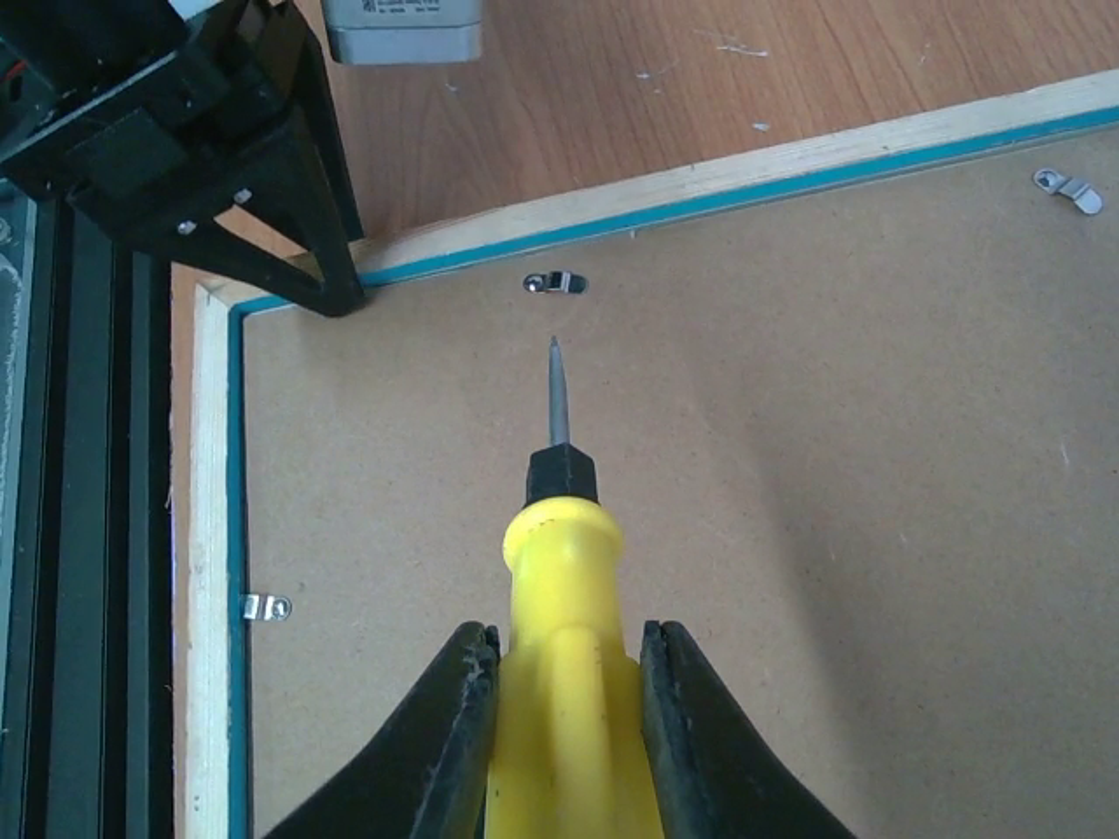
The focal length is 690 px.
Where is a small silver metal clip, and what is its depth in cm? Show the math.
Location: (1077, 191)
Edge pixels: (1038, 171), (1102, 206)
Size in pixels = √((1102 − 1038)² + (206 − 171)²) = 73 px
Physical size ≈ 2.3 cm
Depth = focal length × physical size / size in pixels = 690 × 2.3 / 73 = 21.7 cm
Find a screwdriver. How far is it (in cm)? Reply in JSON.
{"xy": [569, 764], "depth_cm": 7.7}
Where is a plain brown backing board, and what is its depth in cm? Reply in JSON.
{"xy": [845, 397], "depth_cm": 22.1}
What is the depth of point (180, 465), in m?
0.26
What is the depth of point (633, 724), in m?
0.08
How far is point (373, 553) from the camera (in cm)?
23.8
